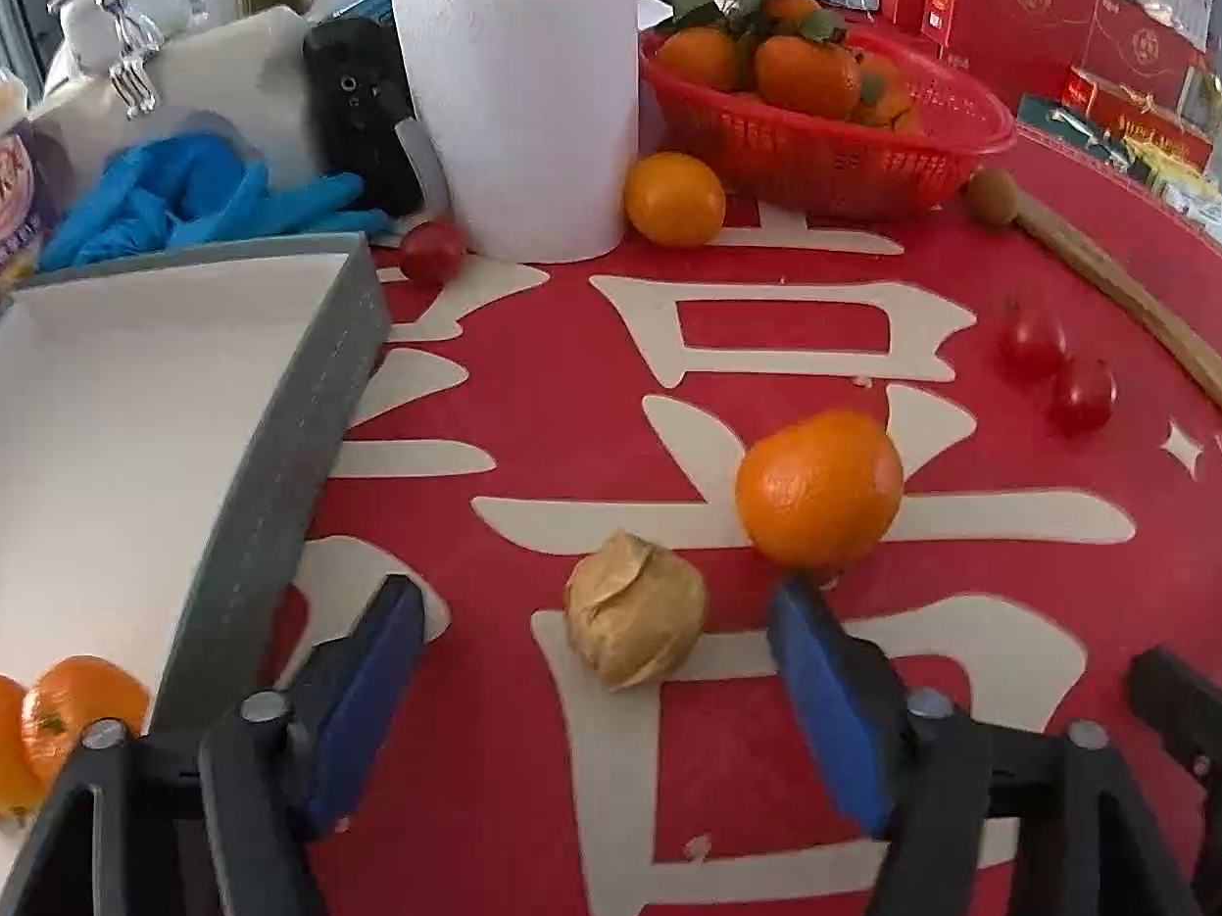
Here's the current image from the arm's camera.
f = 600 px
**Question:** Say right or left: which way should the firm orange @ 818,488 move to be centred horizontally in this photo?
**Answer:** left

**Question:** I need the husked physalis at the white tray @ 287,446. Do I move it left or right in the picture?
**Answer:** left

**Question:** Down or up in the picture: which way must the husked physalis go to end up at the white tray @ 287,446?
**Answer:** up

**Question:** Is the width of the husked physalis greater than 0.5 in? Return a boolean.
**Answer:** true

